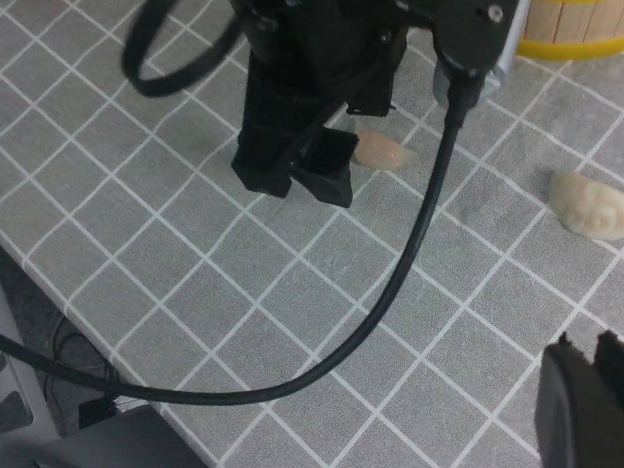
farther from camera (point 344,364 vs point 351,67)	point 344,364
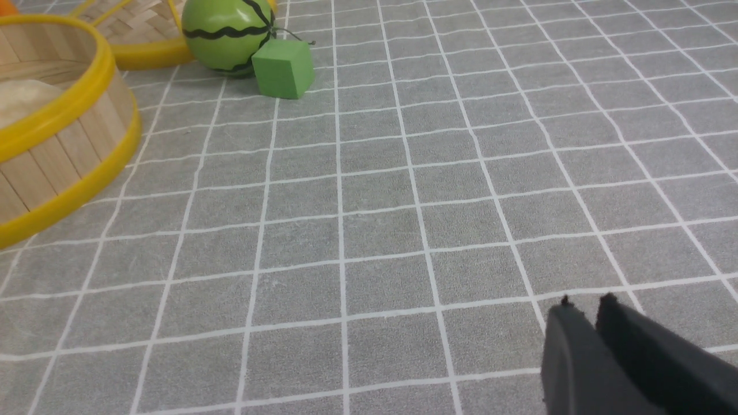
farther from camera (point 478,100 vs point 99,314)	point 478,100
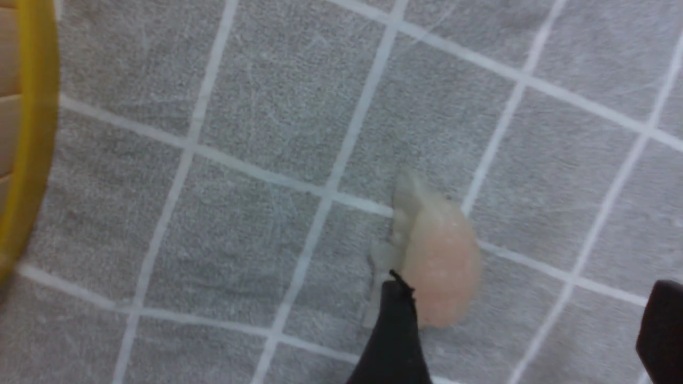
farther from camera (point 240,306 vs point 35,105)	point 240,306
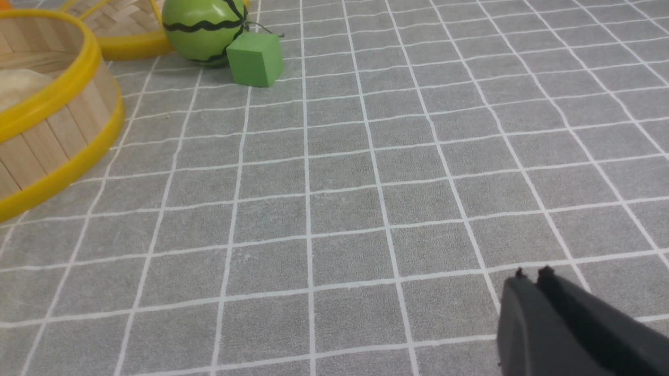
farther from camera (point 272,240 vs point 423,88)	point 423,88
